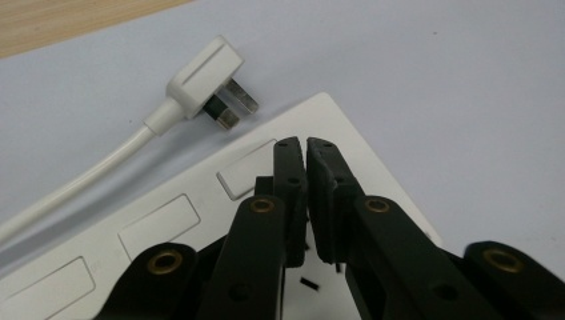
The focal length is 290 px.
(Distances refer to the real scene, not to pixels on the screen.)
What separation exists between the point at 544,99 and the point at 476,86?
3.9cm

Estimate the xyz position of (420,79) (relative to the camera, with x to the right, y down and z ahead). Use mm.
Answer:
(81, -47, 168)

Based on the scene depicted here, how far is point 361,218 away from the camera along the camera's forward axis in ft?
0.23

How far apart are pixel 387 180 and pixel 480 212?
61mm

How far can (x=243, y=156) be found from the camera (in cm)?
12.3

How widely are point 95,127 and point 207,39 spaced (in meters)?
0.08

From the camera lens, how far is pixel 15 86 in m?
0.16

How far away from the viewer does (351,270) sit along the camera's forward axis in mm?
77

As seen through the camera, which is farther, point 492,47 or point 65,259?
point 492,47

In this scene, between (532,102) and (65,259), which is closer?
(65,259)

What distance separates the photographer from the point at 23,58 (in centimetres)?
16.2

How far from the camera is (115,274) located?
0.351 feet

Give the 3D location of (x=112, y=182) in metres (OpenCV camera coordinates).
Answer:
(-0.084, 0.011, 0.143)

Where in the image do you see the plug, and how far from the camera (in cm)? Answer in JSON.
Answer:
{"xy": [203, 74], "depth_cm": 12.5}

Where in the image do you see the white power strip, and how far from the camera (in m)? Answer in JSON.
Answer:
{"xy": [201, 227], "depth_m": 0.114}

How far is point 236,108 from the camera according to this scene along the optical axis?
0.16 m

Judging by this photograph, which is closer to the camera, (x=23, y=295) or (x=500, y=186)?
(x=23, y=295)

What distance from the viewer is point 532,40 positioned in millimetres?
179

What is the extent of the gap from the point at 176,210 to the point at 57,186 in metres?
0.07
